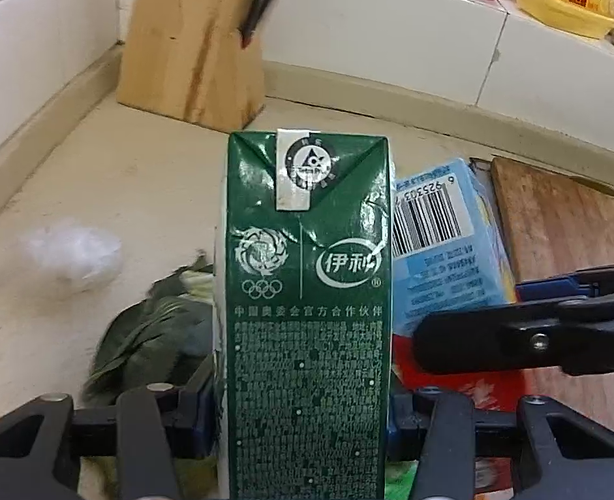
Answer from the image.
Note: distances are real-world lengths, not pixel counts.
Between the point at (124,82) and the point at (72,348), the distance is 0.326m.
In this photo, of the point at (360,220) and the point at (124,82), the more distant one is the point at (124,82).
The scene depth at the point at (561,146) is 0.550m.
Measured from the camera, the point at (170,479) is 0.064m away.
